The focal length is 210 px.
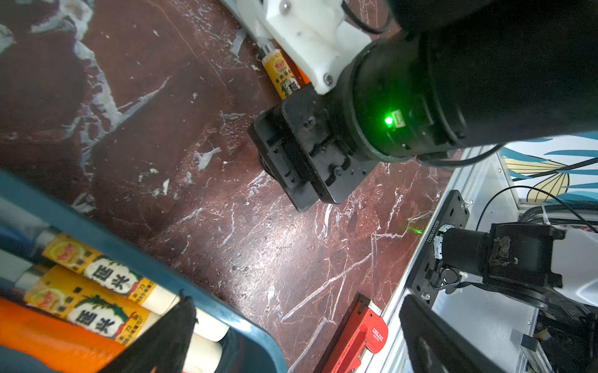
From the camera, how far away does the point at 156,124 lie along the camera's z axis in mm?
169

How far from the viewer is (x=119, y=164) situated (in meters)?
0.158

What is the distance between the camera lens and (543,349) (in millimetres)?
571

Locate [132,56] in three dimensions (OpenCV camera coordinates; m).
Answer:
(-0.128, -0.094, 0.162)

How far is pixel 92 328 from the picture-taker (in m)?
0.131

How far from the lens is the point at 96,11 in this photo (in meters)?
0.152

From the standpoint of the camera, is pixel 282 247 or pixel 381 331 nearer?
pixel 282 247

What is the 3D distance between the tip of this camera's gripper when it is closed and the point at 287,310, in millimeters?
152

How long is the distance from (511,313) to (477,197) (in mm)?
319

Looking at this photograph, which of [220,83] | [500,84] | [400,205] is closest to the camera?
[500,84]

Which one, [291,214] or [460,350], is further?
[291,214]

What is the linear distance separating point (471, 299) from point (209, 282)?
502 millimetres

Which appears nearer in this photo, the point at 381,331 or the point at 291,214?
the point at 291,214

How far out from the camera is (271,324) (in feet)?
0.711

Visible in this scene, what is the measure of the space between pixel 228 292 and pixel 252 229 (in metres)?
0.058

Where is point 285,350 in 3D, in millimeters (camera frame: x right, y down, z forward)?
(-13, 166, 225)

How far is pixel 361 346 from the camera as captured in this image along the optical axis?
0.250 meters

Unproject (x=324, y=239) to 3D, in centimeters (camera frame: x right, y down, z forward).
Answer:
(3.2, 6.0, 25.0)

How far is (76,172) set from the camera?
0.146 m

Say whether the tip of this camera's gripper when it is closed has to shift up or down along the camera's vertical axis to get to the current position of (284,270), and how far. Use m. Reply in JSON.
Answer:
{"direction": "down", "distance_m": 0.034}

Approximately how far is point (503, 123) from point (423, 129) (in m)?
0.023

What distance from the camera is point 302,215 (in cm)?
23.5

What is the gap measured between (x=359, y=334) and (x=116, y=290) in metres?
0.255

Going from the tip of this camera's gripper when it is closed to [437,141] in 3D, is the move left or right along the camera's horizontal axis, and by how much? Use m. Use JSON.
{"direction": "right", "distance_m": 0.057}

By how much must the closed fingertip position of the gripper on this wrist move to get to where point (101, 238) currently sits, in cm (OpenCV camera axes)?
(-9.2, -2.7, 0.2)

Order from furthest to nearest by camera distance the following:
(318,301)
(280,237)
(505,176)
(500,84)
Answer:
(505,176) → (318,301) → (280,237) → (500,84)
